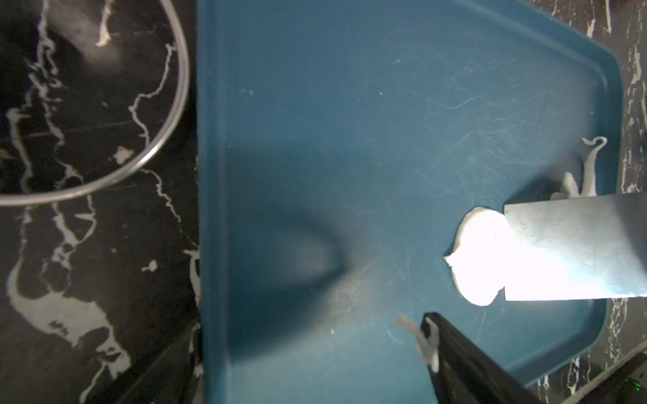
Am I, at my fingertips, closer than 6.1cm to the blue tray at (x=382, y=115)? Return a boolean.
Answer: False
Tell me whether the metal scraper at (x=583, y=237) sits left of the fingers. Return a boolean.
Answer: False
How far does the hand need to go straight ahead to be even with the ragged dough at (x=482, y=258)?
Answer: 2.3in ahead.
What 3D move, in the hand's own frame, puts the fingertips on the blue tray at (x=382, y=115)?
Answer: Move 1.4in right, 2.7in up and 2.6in forward.
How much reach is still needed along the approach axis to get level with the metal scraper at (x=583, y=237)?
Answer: 2.7in forward.
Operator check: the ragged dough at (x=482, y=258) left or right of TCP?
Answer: Confirmed: right.
